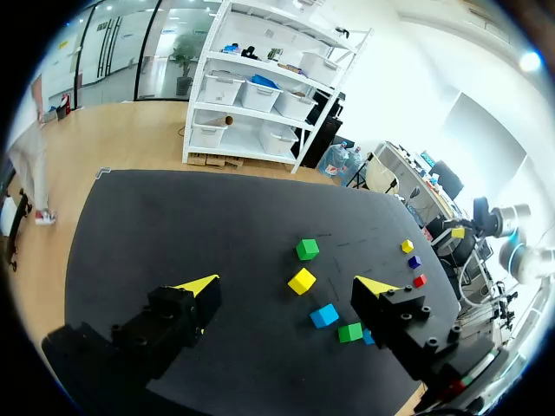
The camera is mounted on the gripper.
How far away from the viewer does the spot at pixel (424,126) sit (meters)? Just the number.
2.42
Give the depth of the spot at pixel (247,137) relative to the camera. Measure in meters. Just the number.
1.72
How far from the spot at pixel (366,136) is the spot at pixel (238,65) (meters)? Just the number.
2.14
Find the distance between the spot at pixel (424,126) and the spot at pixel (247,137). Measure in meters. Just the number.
3.19
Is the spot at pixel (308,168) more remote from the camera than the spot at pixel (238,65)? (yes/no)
Yes
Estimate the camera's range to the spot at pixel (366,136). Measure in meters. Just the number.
2.51
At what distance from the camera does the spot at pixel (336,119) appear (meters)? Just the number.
1.66
